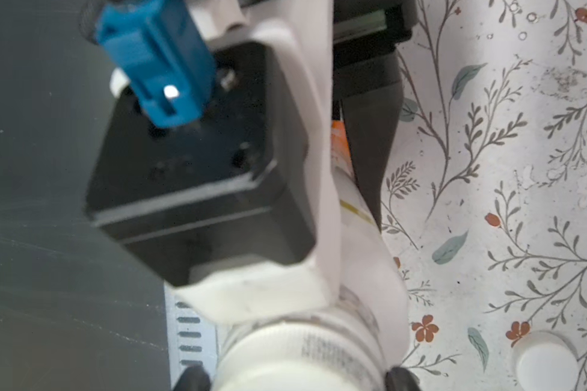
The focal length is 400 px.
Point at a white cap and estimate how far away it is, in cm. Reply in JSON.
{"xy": [543, 360], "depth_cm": 26.9}
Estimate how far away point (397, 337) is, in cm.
11.0
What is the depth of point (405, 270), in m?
0.286
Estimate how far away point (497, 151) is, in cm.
26.9
